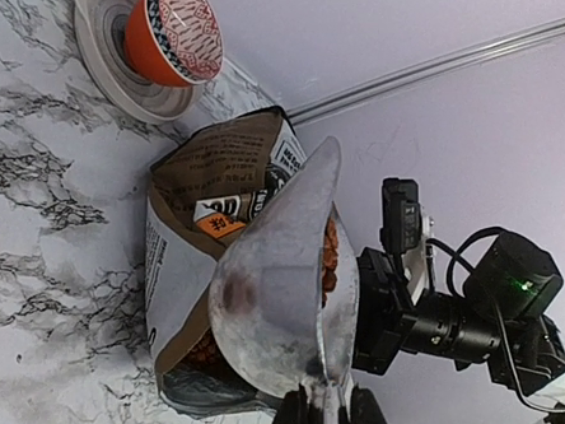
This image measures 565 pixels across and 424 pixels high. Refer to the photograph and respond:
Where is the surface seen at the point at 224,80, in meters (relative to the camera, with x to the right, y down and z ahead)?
(-0.094, -0.207, 0.659)

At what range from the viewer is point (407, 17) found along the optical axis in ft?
2.35

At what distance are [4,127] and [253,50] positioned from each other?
0.54 meters

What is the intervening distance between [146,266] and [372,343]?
18.7 cm

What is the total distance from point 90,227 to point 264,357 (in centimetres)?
27.0

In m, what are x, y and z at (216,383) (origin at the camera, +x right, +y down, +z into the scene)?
(-0.049, 0.124, 0.293)

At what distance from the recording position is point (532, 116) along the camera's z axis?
0.79 m

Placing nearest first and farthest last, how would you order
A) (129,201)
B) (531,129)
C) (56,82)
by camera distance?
(56,82)
(129,201)
(531,129)

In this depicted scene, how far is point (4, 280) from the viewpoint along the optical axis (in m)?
0.24

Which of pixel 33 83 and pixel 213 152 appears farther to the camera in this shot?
pixel 213 152

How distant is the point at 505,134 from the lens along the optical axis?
810 mm

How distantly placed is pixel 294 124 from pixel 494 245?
0.73 metres

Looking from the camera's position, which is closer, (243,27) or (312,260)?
(312,260)

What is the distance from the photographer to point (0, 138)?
25.9 centimetres

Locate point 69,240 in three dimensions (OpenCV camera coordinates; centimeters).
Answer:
(-16.2, 2.3, 30.0)

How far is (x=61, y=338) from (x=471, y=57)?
0.93 metres

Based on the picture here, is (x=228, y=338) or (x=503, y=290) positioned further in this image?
(x=503, y=290)

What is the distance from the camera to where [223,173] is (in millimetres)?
389

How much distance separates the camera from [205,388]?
295 mm

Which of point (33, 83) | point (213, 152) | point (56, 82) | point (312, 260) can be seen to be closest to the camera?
point (312, 260)

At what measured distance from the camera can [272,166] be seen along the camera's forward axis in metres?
0.40

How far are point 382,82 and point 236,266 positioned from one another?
88.7cm

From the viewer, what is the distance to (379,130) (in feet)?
3.03
